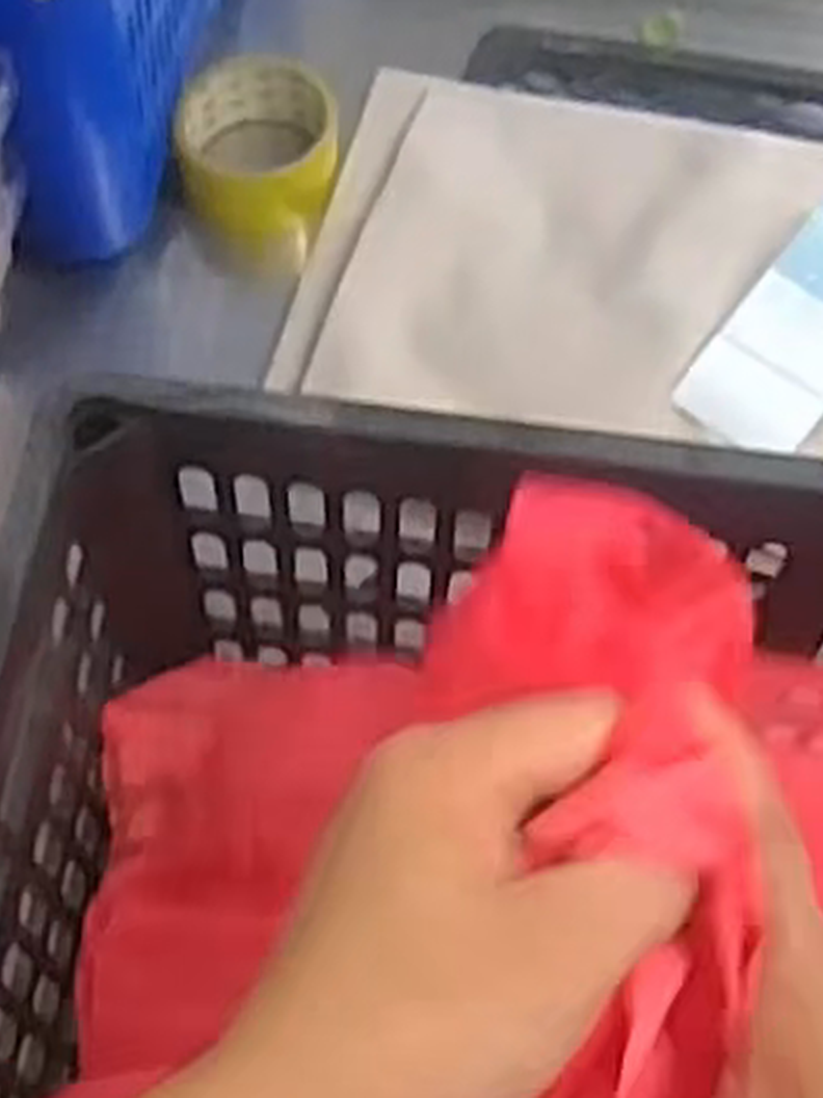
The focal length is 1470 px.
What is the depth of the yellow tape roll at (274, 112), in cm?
80.8
